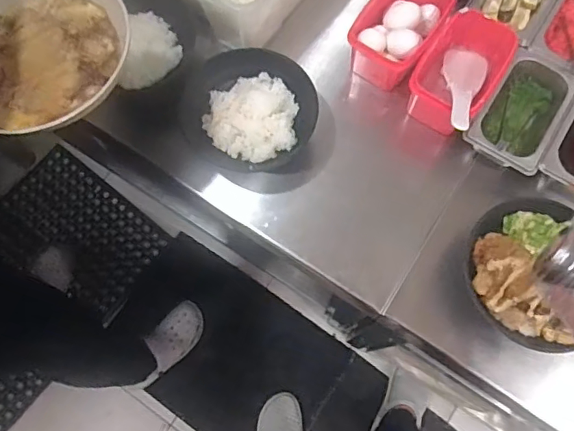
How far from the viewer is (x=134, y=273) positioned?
1.474 m

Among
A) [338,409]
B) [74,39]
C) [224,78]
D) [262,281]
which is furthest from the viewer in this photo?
[262,281]

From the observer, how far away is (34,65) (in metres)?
0.554

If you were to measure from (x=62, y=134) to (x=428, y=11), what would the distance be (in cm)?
121.0

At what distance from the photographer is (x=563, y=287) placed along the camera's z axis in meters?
0.503

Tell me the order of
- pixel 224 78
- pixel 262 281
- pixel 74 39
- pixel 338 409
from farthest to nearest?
pixel 262 281 → pixel 338 409 → pixel 224 78 → pixel 74 39

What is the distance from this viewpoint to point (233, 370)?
1.400 metres

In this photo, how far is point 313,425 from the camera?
134.5 centimetres

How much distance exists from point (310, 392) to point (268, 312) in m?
0.238

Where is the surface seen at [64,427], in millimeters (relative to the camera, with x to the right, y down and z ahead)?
(-585, 556, 1392)

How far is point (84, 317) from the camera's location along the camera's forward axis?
4.714ft

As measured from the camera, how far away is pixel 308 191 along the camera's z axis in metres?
0.730

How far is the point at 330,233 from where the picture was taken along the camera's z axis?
2.368 ft

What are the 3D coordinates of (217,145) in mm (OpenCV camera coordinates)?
(-96, -97, 708)

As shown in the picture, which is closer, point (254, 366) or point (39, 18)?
point (39, 18)

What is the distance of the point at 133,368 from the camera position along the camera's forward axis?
4.694ft

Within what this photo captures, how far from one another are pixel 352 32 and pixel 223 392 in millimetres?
1024

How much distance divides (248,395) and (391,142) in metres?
0.887

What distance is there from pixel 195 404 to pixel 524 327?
993mm

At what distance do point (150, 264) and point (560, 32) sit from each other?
1.167 m

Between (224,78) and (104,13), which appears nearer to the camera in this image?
(104,13)

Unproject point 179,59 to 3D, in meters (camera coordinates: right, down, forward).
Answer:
(-0.157, -0.229, 0.744)

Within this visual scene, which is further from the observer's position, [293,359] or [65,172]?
[65,172]
